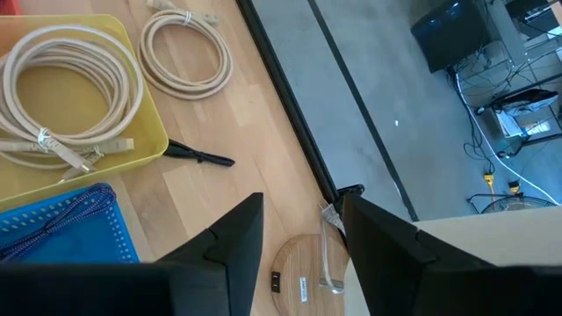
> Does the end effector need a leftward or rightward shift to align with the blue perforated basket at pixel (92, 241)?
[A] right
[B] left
B
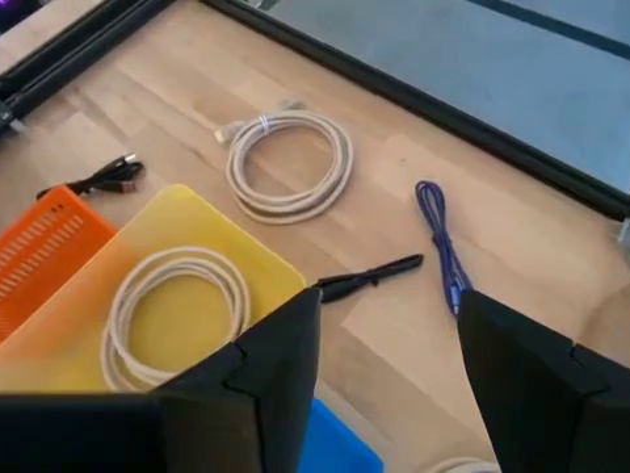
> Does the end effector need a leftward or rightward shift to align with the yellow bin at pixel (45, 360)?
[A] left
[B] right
A
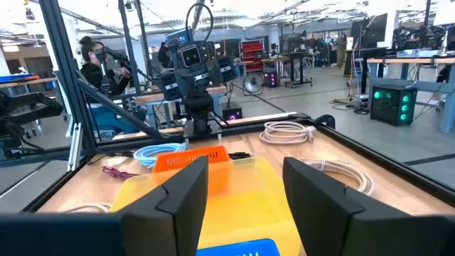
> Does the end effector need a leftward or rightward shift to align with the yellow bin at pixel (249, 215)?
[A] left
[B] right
B
